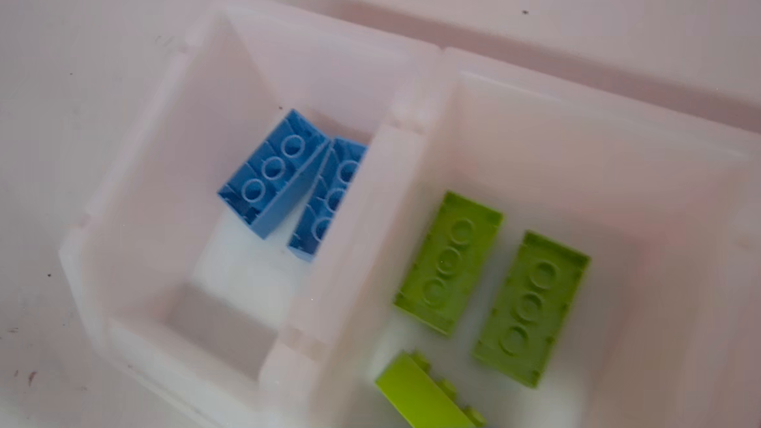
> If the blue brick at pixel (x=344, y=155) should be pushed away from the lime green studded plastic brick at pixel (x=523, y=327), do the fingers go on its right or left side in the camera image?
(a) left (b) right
b
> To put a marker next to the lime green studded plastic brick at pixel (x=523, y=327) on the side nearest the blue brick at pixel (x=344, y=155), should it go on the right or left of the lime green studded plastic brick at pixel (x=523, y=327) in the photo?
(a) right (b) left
b
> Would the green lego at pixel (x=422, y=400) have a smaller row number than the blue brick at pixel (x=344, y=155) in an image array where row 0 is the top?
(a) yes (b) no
b
